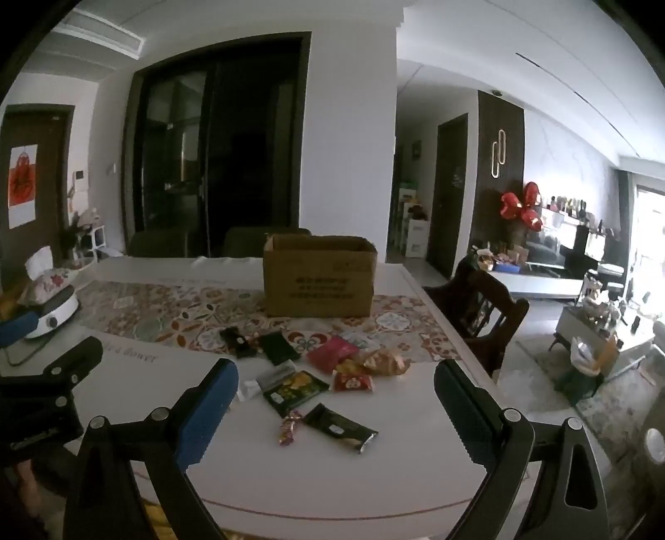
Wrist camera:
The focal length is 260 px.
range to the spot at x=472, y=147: 2.18 m
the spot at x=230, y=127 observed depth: 1.47 m
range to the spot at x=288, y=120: 1.47 m
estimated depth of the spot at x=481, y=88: 1.75 m
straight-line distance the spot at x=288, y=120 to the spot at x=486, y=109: 2.09 m
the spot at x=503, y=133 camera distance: 1.90 m
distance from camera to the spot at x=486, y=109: 1.87 m
